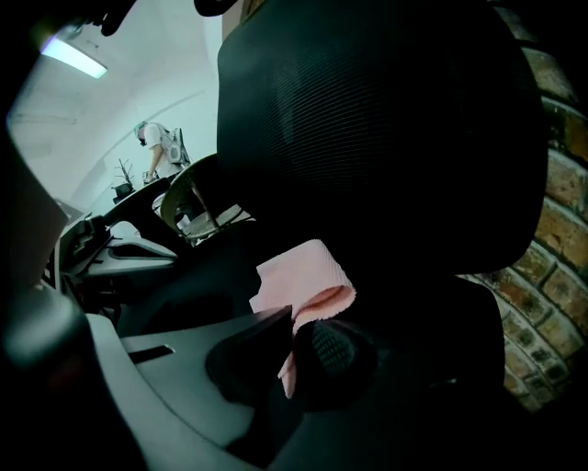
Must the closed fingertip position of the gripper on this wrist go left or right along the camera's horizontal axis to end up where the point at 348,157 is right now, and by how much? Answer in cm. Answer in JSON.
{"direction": "right", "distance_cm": 5.7}

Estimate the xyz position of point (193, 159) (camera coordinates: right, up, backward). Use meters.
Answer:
(-1.843, 1.358, -1.954)

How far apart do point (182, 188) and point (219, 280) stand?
1.658 ft

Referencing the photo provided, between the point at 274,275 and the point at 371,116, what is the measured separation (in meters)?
0.174

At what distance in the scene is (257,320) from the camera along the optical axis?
0.072m

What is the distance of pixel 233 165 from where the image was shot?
0.812 ft

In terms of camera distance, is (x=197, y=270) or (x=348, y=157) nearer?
(x=348, y=157)

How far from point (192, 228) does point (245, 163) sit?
0.753 m

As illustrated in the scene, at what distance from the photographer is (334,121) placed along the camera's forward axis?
0.107m

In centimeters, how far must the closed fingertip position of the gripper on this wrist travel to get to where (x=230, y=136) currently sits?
30.0

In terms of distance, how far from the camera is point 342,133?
109 mm

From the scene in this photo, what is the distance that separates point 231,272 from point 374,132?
10.79 inches

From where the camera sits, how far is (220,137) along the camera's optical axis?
0.796 feet

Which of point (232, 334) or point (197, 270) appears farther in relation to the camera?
point (197, 270)

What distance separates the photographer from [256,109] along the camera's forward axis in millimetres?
162

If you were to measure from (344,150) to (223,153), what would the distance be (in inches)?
10.28

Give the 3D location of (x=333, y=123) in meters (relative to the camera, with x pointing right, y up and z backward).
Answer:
(0.036, 0.107, -0.108)

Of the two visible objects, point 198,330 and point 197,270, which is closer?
point 198,330

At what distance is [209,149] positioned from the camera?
79.03 inches

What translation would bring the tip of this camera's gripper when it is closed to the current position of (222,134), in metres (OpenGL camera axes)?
(-0.149, 0.266, -0.128)

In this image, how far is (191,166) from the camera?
442mm

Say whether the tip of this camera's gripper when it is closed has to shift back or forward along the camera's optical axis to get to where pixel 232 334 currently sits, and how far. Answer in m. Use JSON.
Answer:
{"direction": "back", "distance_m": 0.055}

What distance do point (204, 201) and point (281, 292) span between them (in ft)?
2.015

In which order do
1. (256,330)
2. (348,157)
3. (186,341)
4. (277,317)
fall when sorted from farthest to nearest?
(348,157) > (277,317) > (256,330) > (186,341)

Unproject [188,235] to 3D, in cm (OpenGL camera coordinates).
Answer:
(-60.2, -0.3, -66.0)

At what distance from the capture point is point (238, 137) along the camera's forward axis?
0.210 m

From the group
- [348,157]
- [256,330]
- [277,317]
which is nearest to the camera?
[256,330]
